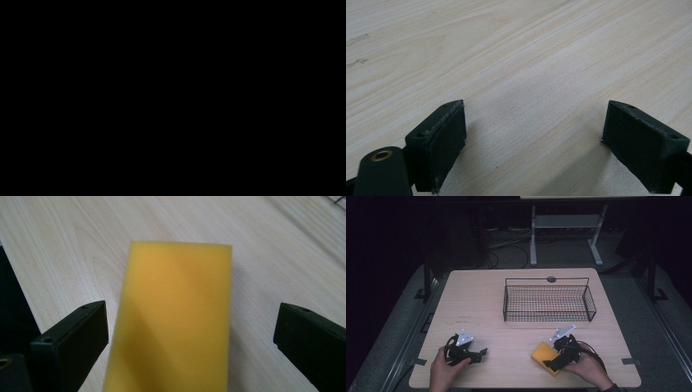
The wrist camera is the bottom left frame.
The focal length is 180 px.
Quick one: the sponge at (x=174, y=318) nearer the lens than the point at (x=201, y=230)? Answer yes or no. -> yes
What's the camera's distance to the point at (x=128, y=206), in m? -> 0.172 metres
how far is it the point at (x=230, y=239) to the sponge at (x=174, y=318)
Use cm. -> 9.0 centimetres
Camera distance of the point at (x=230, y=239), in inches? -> 6.0 inches
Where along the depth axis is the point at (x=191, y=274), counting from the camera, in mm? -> 115 millimetres
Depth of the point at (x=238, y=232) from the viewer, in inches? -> 6.0 inches
